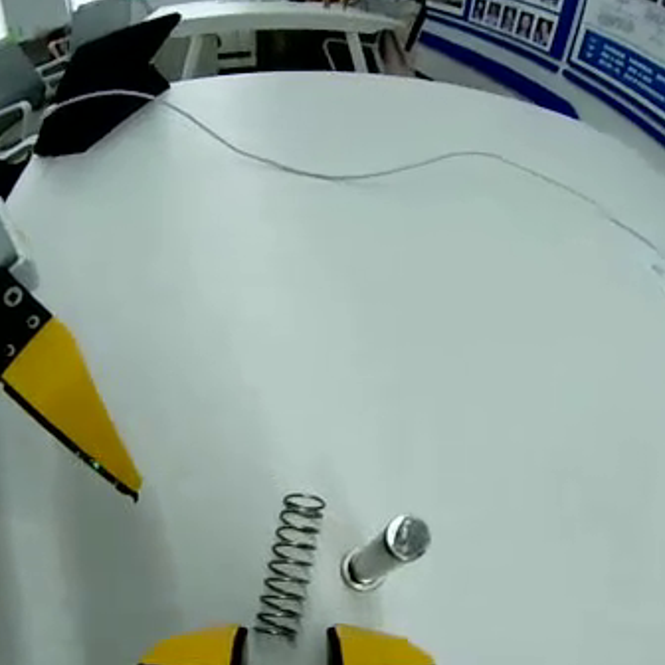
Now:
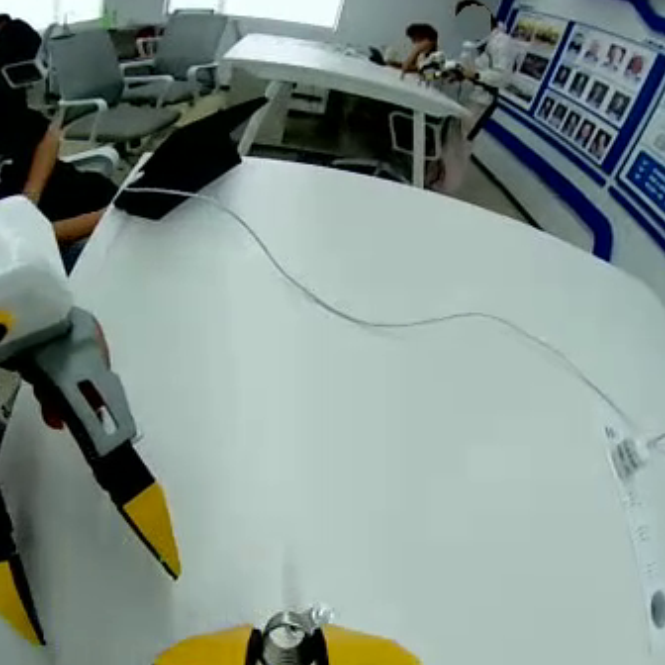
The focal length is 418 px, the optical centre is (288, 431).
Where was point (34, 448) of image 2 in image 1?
out of view
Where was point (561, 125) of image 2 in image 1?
[498, 22]
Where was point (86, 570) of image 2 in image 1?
[31, 546]
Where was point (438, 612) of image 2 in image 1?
[551, 496]
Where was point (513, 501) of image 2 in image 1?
[589, 341]
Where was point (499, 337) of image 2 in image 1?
[505, 178]
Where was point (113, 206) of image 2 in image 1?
[38, 153]
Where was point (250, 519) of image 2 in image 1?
[250, 416]
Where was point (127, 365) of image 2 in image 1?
[61, 279]
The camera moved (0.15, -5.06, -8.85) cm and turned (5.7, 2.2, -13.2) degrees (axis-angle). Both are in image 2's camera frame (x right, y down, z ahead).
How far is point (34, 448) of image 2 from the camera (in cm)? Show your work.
Same point in image 1: out of view, so can't triangulate
Depth ≈ 26.1 cm
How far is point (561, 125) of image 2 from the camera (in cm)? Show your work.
Same point in image 1: (498, 22)
Lens distortion: too large to triangulate
Depth ≈ 196.7 cm
